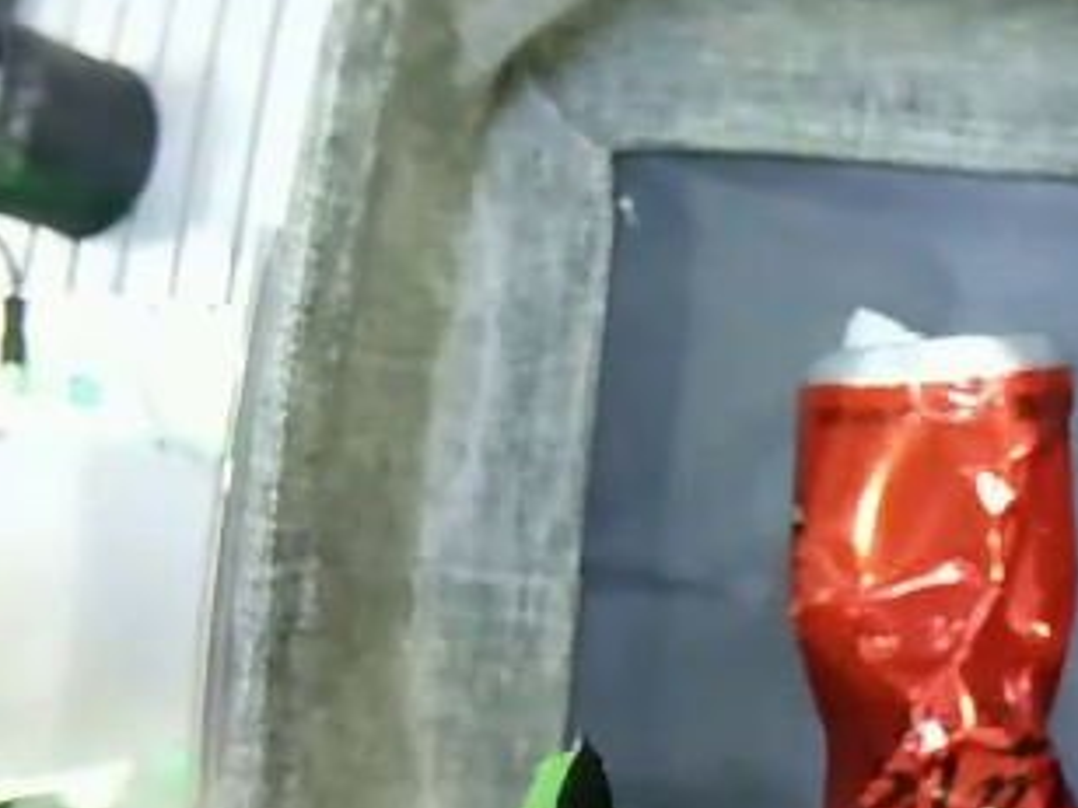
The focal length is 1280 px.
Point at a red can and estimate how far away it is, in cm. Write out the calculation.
Location: (939, 568)
Opposite edges: (812, 682), (1060, 675)
Size in the image = √((1060 − 812)² + (682 − 675)²) = 248 px
Real size ≈ 4.4 cm
Distance from the camera = focal length × real size / size in the image = 1280 × 4.4 / 248 = 22.7 cm
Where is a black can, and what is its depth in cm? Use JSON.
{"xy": [12, 124], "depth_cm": 43.1}
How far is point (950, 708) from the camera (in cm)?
20.9
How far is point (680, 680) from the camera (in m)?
0.278
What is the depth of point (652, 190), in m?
0.285
